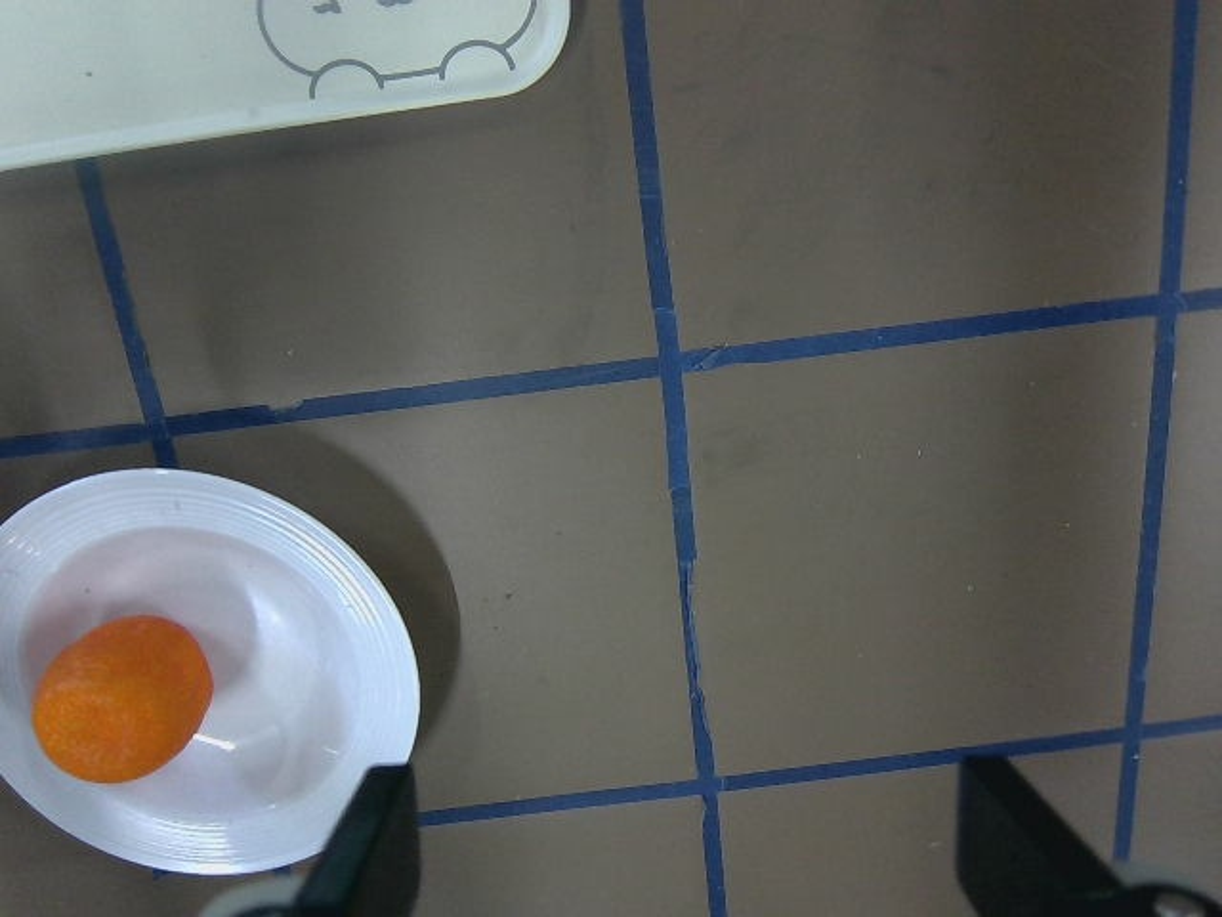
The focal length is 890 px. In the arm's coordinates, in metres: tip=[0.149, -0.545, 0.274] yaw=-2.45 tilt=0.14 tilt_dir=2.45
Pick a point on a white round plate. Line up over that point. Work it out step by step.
White round plate: pixel (298, 629)
Spot straight below the gripper: (625, 438)
Error right in the image ~ -0.167 m
Error up in the image ~ -0.094 m
Image right, in the arm's axes = (cos(yaw), sin(yaw)) = (cos(-2.45), sin(-2.45)) = (-0.770, -0.638)
Image up, in the arm's axes = (-sin(yaw), cos(yaw)) = (0.638, -0.770)
Move = error right * image right + error up * image up = -0.167 * (-0.770, -0.638) + (-0.094) * (0.638, -0.770) = (0.069, 0.179) m
Goal = tip + move = (0.149, -0.545) + (0.069, 0.179) = (0.218, -0.366) m
Distance to move = sqrt(0.069**2 + 0.179**2) = 0.192 m
Already lined up (within 0.02 m)? 0.192 >= 0.02, so no
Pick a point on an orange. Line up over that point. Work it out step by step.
Orange: pixel (125, 696)
Spot straight below the gripper: (625, 438)
Error right in the image ~ -0.227 m
Error up in the image ~ -0.099 m
Image right, in the arm's axes = (cos(yaw), sin(yaw)) = (cos(-2.45), sin(-2.45)) = (-0.770, -0.638)
Image up, in the arm's axes = (-sin(yaw), cos(yaw)) = (0.638, -0.770)
Move = error right * image right + error up * image up = -0.227 * (-0.770, -0.638) + (-0.099) * (0.638, -0.770) = (0.112, 0.221) m
Goal = tip + move = (0.149, -0.545) + (0.112, 0.221) = (0.261, -0.324) m
Distance to move = sqrt(0.112**2 + 0.221**2) = 0.248 m
Already lined up (within 0.02 m)? 0.248 >= 0.02, so no
